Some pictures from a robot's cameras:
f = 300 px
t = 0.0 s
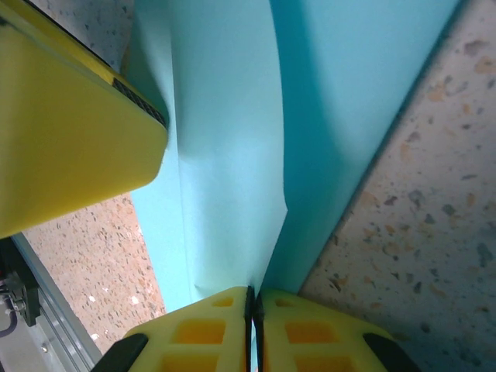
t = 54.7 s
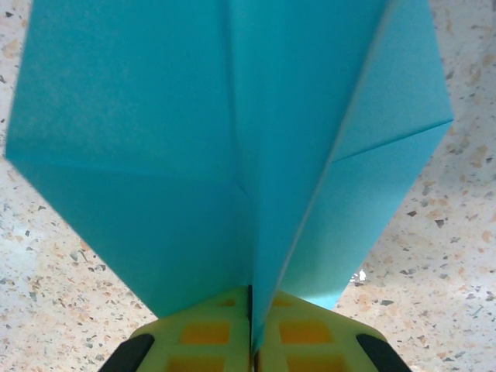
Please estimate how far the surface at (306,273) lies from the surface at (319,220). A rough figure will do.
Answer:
0.02 m.
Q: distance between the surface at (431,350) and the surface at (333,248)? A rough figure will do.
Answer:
0.06 m.
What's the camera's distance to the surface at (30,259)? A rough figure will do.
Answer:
0.11 m.
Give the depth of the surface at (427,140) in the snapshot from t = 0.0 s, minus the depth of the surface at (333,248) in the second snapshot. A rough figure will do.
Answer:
-0.03 m.
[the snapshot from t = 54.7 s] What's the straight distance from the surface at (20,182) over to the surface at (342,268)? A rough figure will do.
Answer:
0.10 m.
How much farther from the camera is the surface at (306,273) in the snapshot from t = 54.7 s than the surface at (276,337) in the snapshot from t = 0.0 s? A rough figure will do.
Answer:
0.03 m.
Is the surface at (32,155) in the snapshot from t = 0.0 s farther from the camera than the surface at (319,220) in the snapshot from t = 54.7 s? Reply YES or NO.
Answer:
NO.
